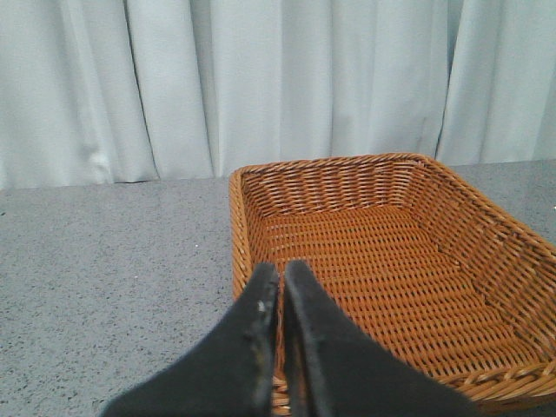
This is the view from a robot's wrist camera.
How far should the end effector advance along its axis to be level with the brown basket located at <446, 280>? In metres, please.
0.230

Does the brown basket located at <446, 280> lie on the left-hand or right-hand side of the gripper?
right

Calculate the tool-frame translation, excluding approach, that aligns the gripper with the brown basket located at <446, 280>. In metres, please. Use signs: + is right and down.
(0.152, 0.135)

